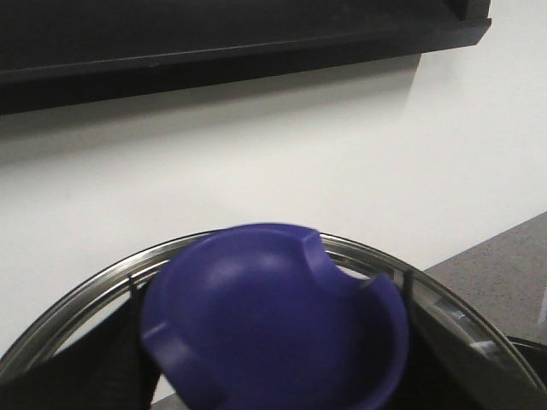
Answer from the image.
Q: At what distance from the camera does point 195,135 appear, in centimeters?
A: approximately 34.6 cm
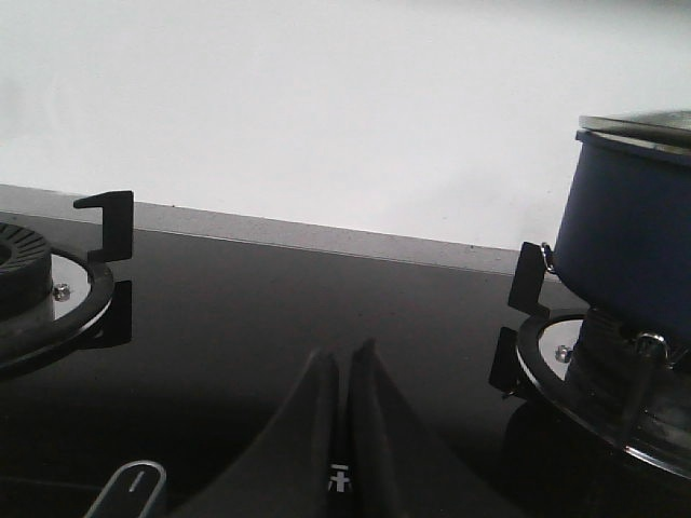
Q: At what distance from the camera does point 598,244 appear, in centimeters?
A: approximately 27.1 cm
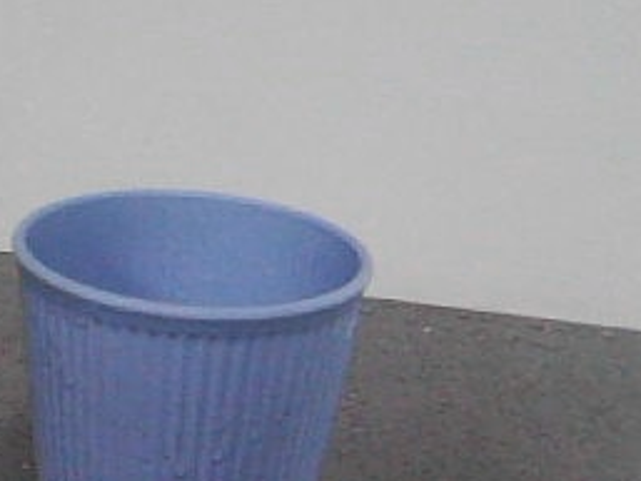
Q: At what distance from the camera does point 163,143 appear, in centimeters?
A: approximately 55.3 cm
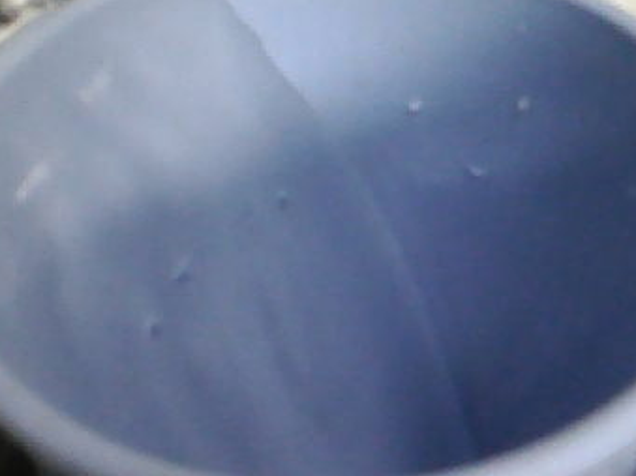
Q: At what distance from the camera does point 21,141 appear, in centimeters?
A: approximately 10.4 cm
